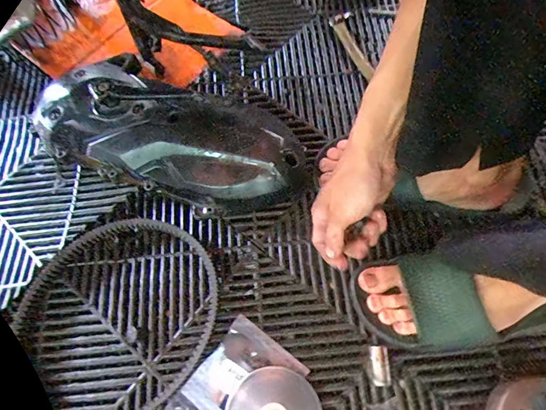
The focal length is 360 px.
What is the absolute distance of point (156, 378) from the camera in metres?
0.44

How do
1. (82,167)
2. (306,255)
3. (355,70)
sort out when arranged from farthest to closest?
(355,70)
(82,167)
(306,255)

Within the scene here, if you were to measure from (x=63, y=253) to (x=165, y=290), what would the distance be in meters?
0.14

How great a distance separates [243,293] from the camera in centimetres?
47.5

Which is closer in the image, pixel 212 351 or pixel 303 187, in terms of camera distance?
pixel 212 351

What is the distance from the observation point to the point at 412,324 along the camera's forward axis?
427mm

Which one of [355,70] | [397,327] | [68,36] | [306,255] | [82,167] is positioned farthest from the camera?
[68,36]

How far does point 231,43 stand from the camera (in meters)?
0.59

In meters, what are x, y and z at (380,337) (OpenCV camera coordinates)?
(0.134, 0.166, 0.449)

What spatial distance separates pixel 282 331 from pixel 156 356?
0.16 meters

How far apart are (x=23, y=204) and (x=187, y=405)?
37.3 centimetres

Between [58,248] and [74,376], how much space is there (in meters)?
0.17

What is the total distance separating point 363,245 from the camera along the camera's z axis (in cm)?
39.8

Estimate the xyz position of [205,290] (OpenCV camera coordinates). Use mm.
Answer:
(-89, 114, 474)

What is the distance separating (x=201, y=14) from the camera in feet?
2.33

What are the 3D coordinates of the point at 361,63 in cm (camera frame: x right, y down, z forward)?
(14.8, -23.7, 60.0)

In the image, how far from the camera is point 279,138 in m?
0.46

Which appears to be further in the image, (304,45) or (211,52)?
(304,45)

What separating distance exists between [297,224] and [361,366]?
19.8 centimetres

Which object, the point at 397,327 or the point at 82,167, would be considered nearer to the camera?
the point at 397,327

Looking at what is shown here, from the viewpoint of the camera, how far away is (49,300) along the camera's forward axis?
0.47 meters

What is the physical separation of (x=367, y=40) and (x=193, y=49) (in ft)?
1.01

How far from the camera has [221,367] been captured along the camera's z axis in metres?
0.44
